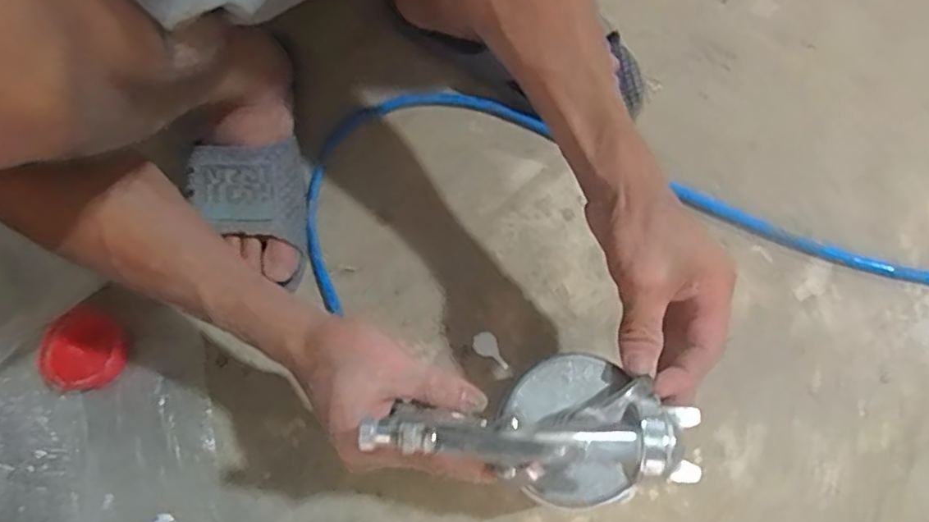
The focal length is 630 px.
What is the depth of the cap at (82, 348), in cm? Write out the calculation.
Edge pixels: (38, 349), (128, 349)
True size ≈ 7.7 cm
Apparent size = 128 - 38 = 90 px
Distance = focal length × true size / apparent size = 630 × 7.7 / 90 = 53.9 cm
